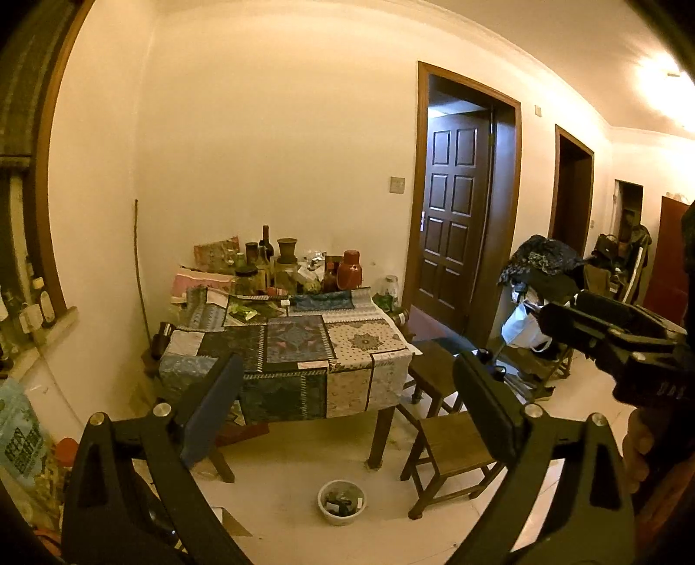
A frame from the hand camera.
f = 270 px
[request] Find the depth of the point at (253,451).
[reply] 101.6 cm
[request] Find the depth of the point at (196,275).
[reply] 95.2 cm
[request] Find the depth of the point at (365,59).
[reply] 103.1 cm
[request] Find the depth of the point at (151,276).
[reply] 111.8 cm
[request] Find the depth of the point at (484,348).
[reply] 191.9 cm
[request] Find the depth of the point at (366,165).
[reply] 125.1 cm
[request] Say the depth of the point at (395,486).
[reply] 89.7 cm
